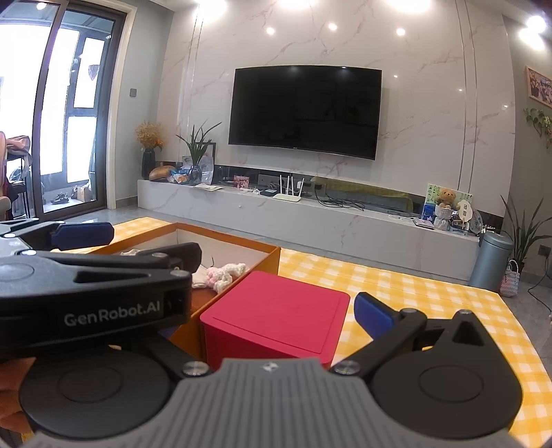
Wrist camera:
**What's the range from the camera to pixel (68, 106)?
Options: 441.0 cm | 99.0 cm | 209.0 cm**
209.0 cm

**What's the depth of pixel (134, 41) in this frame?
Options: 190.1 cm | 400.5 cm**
190.1 cm

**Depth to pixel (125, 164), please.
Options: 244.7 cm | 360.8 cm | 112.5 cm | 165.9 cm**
244.7 cm

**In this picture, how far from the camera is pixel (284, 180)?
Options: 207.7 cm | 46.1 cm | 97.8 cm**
207.7 cm

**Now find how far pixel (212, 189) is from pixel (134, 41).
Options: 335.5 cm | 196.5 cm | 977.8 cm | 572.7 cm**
196.5 cm

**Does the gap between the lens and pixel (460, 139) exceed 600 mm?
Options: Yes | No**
Yes

